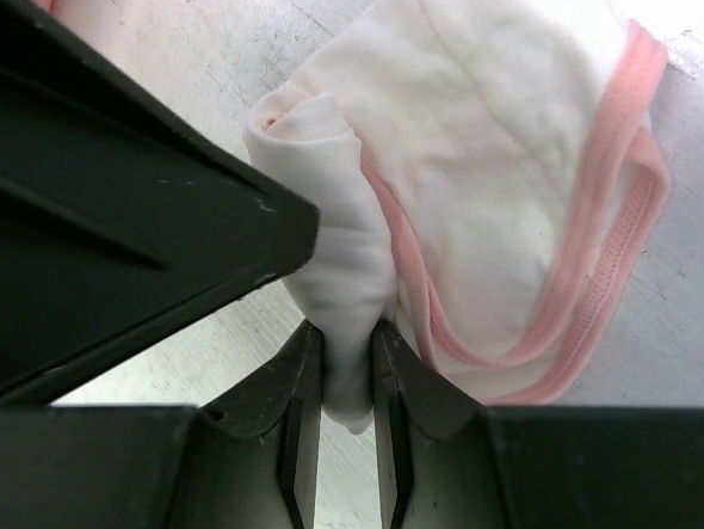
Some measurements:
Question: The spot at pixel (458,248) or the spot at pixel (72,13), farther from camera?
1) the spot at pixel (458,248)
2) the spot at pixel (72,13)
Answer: 2

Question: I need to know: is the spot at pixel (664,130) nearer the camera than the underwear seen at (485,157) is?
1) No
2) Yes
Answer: 2

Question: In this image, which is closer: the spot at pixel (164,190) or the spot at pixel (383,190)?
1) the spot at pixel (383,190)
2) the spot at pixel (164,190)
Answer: 2

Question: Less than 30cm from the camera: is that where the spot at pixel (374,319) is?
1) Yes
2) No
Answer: 1

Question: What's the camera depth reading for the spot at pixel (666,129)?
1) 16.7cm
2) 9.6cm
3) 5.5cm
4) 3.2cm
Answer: 2

